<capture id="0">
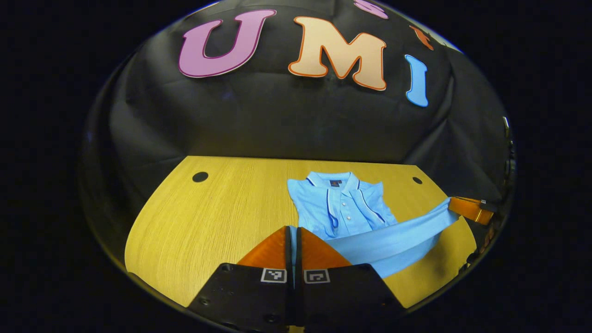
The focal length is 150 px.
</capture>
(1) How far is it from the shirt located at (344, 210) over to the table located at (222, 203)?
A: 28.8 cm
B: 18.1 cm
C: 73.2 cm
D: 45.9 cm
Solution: A
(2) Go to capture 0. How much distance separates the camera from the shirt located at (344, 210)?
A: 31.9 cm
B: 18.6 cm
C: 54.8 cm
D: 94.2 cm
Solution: A
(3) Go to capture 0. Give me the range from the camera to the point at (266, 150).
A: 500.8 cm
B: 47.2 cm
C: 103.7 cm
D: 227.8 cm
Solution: B
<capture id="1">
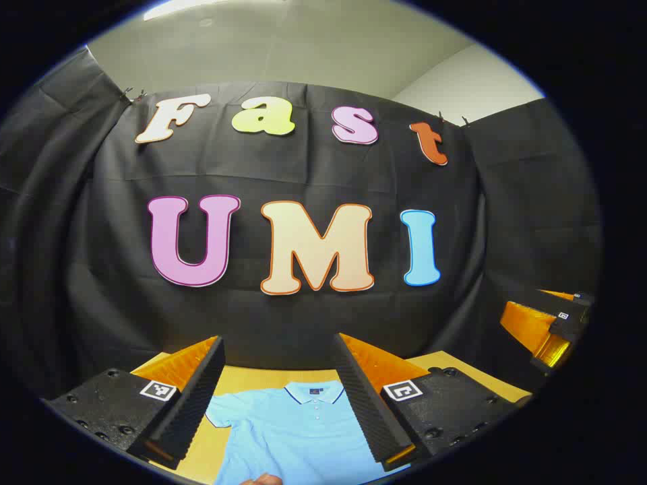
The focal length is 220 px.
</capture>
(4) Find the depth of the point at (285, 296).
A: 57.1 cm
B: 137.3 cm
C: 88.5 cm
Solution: A
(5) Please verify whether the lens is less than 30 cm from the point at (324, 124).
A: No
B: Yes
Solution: A
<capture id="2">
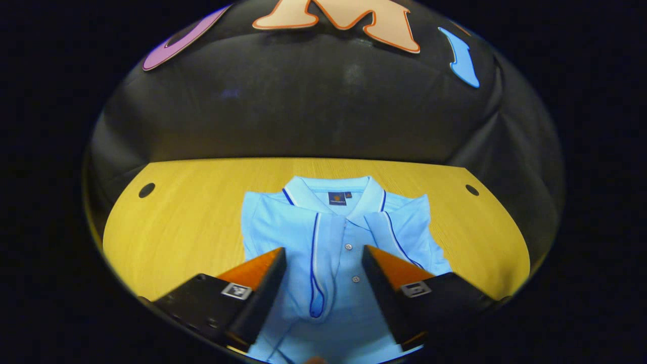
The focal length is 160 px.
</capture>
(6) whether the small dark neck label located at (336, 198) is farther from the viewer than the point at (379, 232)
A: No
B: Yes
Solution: B
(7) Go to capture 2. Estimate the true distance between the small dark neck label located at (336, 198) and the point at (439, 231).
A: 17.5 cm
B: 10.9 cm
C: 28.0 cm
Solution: A
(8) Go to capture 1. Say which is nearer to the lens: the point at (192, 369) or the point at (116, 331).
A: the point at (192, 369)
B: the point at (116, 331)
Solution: A
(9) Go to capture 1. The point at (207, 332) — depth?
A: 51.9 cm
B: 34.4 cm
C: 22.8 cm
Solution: A
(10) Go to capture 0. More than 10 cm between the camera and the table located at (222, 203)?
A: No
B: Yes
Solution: B
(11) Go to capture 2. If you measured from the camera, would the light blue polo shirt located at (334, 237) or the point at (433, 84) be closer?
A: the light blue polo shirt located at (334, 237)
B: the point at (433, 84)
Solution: A
